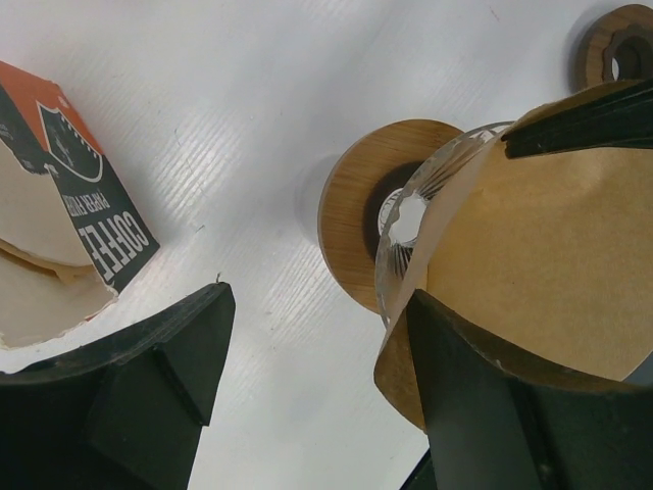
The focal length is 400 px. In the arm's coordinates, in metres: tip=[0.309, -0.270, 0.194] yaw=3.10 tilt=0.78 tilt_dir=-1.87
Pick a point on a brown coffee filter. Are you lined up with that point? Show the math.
Brown coffee filter: pixel (534, 247)
Where the gripper would land if it went straight down: (273, 236)
Offset right in the picture ≈ 0.076 m
Offset up in the picture ≈ 0.018 m (as if seen from straight overhead; perspective puts the point's pixel below the landing spot)
Picture right, in the arm's axes = (cos(yaw), sin(yaw)) = (cos(3.10), sin(3.10)) = (-0.999, 0.042)
Picture up, in the arm's axes = (-sin(yaw), cos(yaw)) = (-0.042, -0.999)
Move = offset right × picture right + offset up × picture up = 0.076 × (-0.999, 0.042) + 0.018 × (-0.042, -0.999) = (-0.077, -0.015) m
Target = tip + move = (0.309, -0.270) + (-0.077, -0.015) = (0.232, -0.285) m
Length of the move = √((-0.077)² + (-0.015)²) = 0.078 m
Lined up (within 0.02 m)? 0.078 ≥ 0.02, so no
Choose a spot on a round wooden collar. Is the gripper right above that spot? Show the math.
Round wooden collar: pixel (382, 160)
Where the gripper would land if it went straight down: (273, 236)
Offset right in the picture ≈ 0.039 m
Offset up in the picture ≈ 0.052 m
Picture right, in the arm's axes = (cos(yaw), sin(yaw)) = (cos(3.10), sin(3.10)) = (-0.999, 0.042)
Picture up, in the arm's axes = (-sin(yaw), cos(yaw)) = (-0.042, -0.999)
Move = offset right × picture right + offset up × picture up = 0.039 × (-0.999, 0.042) + 0.052 × (-0.042, -0.999) = (-0.041, -0.050) m
Target = tip + move = (0.309, -0.270) + (-0.041, -0.050) = (0.268, -0.320) m
Length of the move = √((-0.041)² + (-0.050)²) = 0.065 m
Lined up (within 0.02 m)? 0.065 ≥ 0.02, so no
